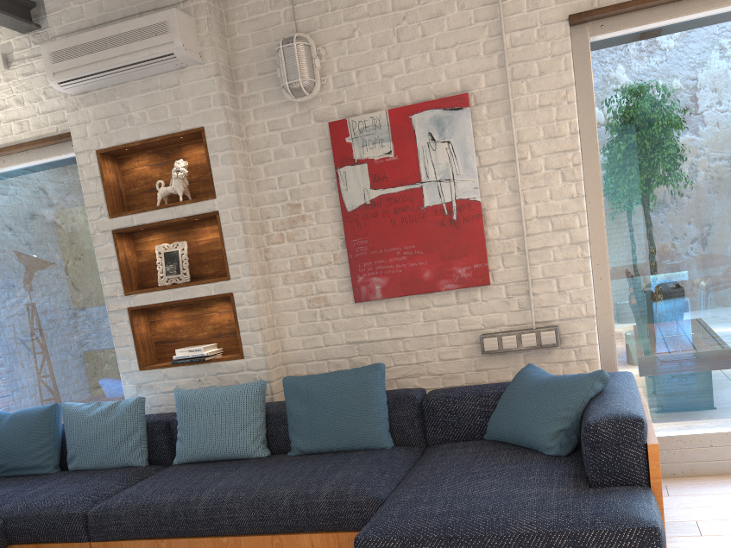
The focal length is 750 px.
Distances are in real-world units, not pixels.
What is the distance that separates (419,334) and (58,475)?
2.12 meters

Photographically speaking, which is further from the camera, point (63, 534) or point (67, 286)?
point (67, 286)

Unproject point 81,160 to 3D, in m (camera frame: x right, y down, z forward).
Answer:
(-1.60, -0.62, 4.43)

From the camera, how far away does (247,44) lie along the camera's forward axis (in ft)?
14.1

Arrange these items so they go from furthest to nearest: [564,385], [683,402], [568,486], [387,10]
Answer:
[387,10], [683,402], [564,385], [568,486]

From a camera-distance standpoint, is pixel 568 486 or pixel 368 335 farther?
pixel 368 335

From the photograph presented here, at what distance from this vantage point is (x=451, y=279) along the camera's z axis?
3990 mm

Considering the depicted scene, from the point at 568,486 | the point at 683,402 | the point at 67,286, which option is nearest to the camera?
the point at 568,486

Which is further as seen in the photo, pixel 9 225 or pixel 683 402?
pixel 9 225

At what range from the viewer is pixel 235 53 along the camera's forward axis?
432 cm

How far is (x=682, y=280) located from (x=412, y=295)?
1.36 m

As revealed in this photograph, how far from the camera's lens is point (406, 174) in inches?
159

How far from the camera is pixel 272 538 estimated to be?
3041 millimetres

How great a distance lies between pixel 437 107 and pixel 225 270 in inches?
58.3

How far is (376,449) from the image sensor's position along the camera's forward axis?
3520 millimetres

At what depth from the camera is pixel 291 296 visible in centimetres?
429

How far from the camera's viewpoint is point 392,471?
3.20m

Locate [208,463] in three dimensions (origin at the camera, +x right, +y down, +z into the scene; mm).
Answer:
(-803, 959, 3744)

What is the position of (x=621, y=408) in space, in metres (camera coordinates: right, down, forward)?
(0.94, 0.49, 2.71)

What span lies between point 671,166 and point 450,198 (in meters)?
1.08

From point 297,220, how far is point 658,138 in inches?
74.5

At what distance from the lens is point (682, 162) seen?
3.78 metres

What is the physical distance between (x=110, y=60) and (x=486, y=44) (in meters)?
1.91
